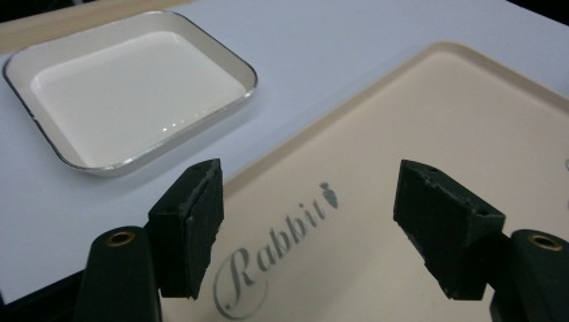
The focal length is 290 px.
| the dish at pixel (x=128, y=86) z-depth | 25.2 centimeters |
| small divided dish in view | no |
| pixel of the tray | (x=436, y=121) |
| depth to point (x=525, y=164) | 24.1 centimeters |
